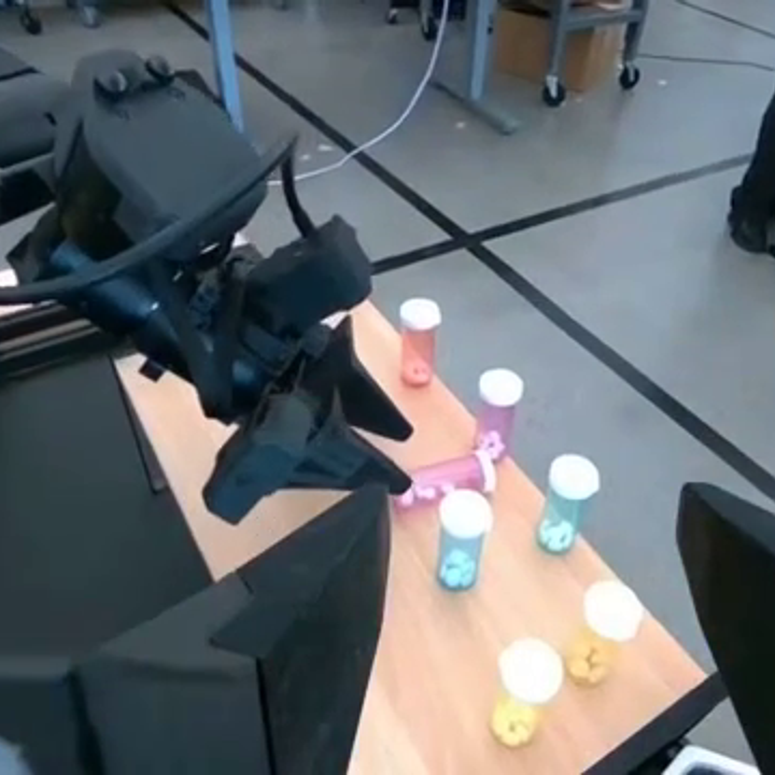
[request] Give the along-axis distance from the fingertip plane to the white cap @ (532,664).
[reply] 14.5 centimeters
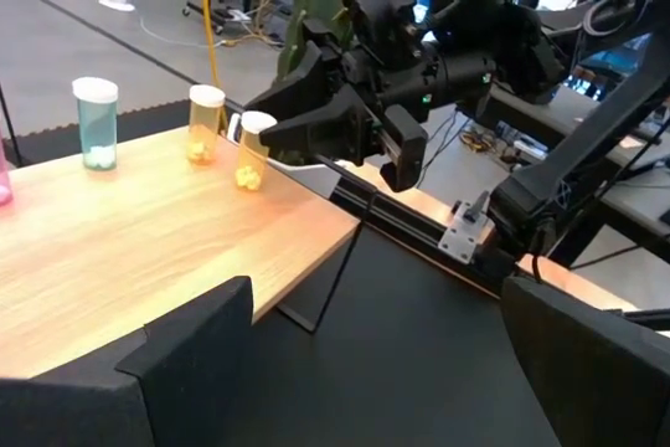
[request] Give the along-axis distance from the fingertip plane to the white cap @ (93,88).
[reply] 19.1 centimeters
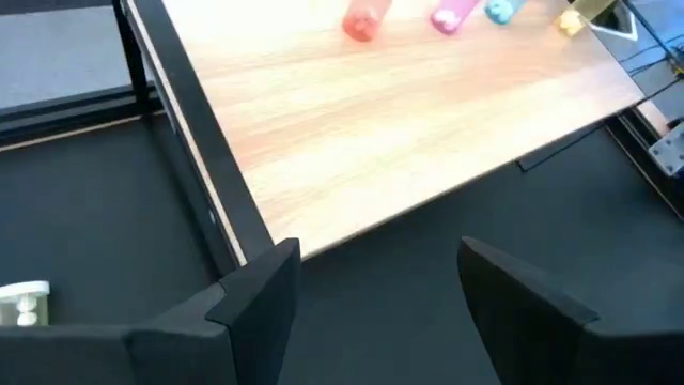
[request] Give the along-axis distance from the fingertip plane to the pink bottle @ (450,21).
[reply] 18.5 centimeters
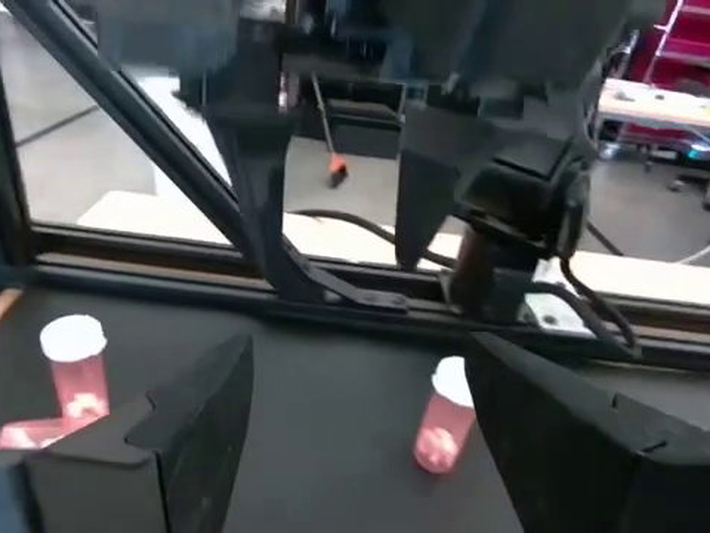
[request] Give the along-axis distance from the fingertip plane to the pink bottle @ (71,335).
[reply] 10.5 centimeters
